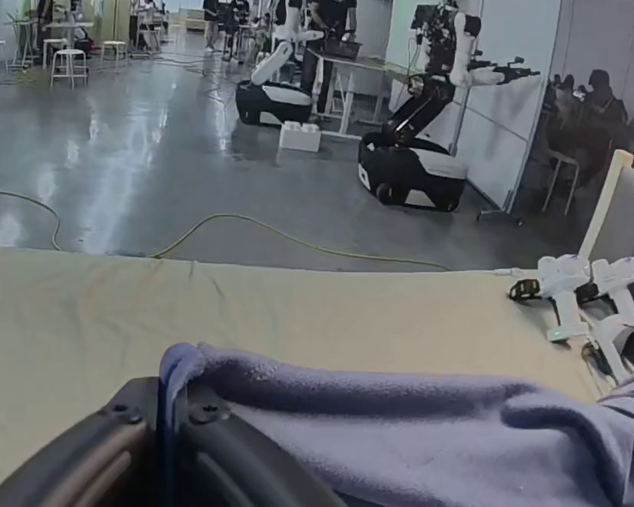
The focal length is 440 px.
Which is further off, the point at (472, 130) or the point at (134, 8)?
Answer:
The point at (134, 8)
Can you tell how far the point at (493, 144) is from the camera? Answer in m.
Answer:
About 3.05 m
Say whether the point at (165, 66) sits closer to the lens than the point at (475, 314) does. (Y/N)
Answer:
N
How far away from the viewer does the point at (38, 494) sit? Answer in m.
Answer:
About 0.06 m
Find the distance between the point at (456, 55) and the camera. Answer in m.
Answer:
About 2.38 m
Distance between the point at (472, 130) and the point at (134, 8) please
Answer in m.
Answer:
About 4.87 m
What is the true 3D distance from the point at (475, 314) to the point at (165, 66)? Answer in m.
Answer:
About 5.90 m
